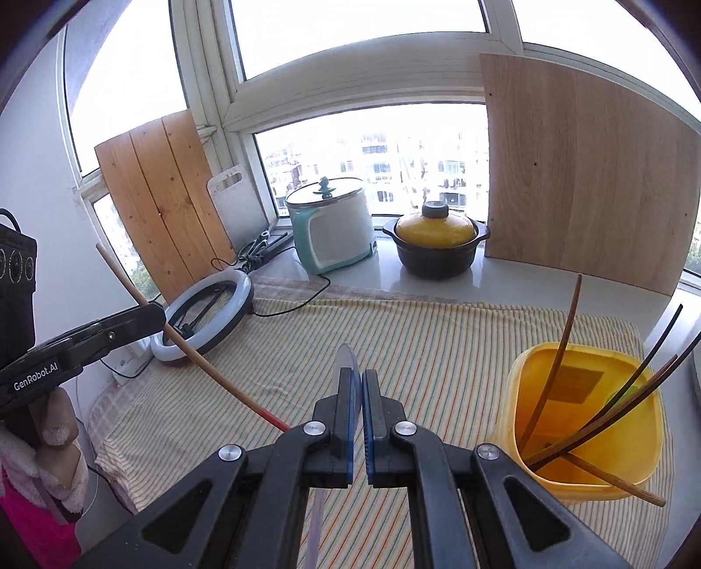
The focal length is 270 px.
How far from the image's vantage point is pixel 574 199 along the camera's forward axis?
34.5cm

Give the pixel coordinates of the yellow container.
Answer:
[583, 476]

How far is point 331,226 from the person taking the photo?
18.98 inches

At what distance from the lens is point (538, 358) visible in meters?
0.17

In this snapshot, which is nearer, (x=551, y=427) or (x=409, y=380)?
(x=551, y=427)

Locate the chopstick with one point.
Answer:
(205, 362)

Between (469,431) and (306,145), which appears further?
(306,145)

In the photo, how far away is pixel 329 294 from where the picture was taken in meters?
0.49

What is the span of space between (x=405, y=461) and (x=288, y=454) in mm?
34

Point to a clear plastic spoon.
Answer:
[348, 359]

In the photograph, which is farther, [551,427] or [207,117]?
[207,117]

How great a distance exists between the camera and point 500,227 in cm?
45.4

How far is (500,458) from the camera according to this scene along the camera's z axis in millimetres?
60

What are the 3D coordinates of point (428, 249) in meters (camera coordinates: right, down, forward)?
(0.123, -0.088, 0.420)

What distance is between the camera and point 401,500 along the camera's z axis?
21.4cm

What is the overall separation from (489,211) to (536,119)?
0.21 m

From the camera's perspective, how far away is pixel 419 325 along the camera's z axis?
39.2 cm

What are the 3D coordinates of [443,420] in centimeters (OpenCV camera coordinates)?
(10.3, 13.3, 27.4)

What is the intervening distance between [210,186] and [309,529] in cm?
71.7

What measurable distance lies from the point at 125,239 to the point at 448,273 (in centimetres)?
66.8
